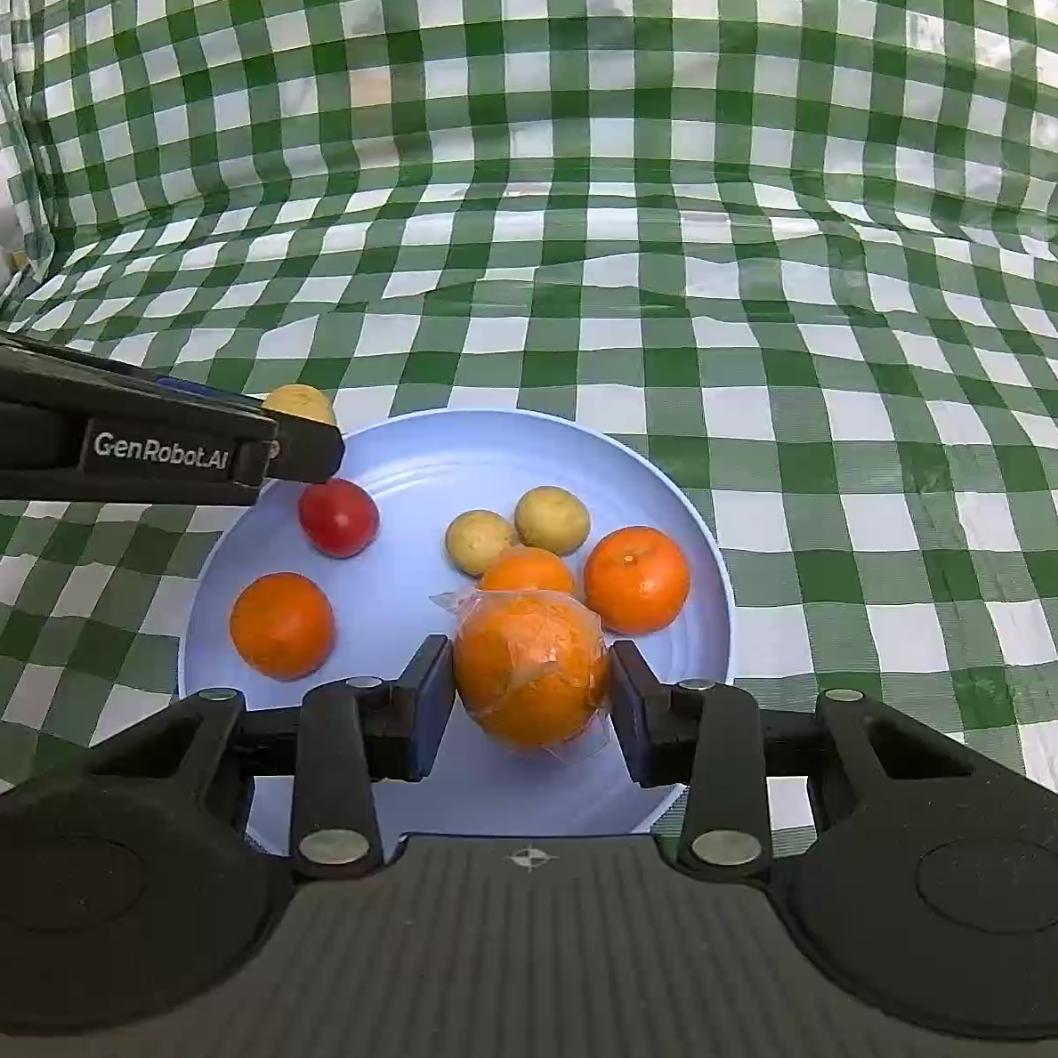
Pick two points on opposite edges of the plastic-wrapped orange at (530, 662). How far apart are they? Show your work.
Actual size ~ 3.2 cm
Edges: (530, 591), (530, 747)
Size in the image = 747 - 591 = 156 px
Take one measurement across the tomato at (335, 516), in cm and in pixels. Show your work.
Actual size ~ 3.0 cm
Edges: (309, 537), (367, 493)
Size in the image = sqrt((367 - 309)**2 + (537 - 493)**2) = 73 px
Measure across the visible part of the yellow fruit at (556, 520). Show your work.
Actual size ~ 2.9 cm
Edges: (517, 507), (589, 531)
Size in the image = sqrt((589 - 517)**2 + (531 - 507)**2) = 76 px
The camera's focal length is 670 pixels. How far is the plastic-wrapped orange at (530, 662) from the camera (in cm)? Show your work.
Distance from the camera = focal length * actual size / size in the image = 670 * 3.2 / 156 = 13.7 cm
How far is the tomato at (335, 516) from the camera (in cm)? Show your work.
Distance from the camera = focal length * actual size / size in the image = 670 * 3.0 / 73 = 27.5 cm
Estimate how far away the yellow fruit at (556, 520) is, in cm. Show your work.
Distance from the camera = focal length * actual size / size in the image = 670 * 2.9 / 76 = 25.6 cm
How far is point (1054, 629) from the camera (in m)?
0.216
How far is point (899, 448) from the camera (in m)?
0.282
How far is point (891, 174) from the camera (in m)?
0.424
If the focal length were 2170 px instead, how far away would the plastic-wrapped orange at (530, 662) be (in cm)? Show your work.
Distance from the camera = focal length * actual size / size in the image = 2170 * 3.2 / 156 = 44.5 cm
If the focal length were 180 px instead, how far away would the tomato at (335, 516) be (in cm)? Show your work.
Distance from the camera = focal length * actual size / size in the image = 180 * 3.0 / 73 = 7.4 cm
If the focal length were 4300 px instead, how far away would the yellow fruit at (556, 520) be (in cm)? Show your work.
Distance from the camera = focal length * actual size / size in the image = 4300 * 2.9 / 76 = 164.1 cm
